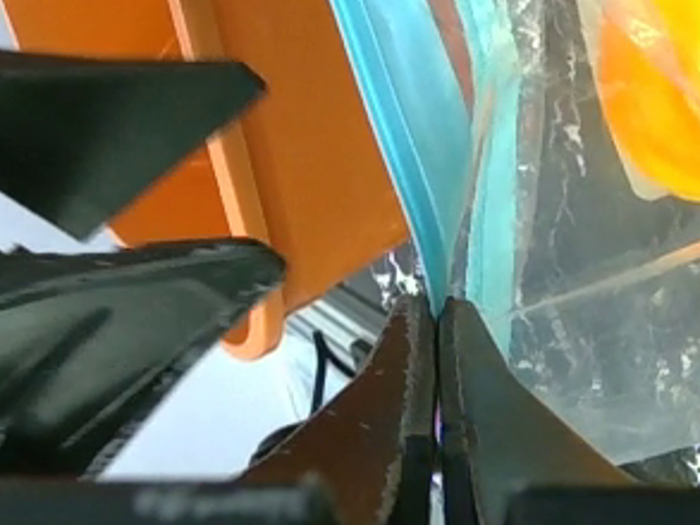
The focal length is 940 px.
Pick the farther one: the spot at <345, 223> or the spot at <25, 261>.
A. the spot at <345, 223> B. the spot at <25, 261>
A
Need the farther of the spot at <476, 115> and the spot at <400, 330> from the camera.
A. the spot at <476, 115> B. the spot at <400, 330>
A
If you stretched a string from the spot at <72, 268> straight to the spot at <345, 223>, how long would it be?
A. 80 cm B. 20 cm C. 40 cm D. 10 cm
B
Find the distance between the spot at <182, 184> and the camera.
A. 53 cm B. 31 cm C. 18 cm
A
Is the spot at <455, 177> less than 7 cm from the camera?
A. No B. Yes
A
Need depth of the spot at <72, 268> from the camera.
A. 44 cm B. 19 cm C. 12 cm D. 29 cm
B
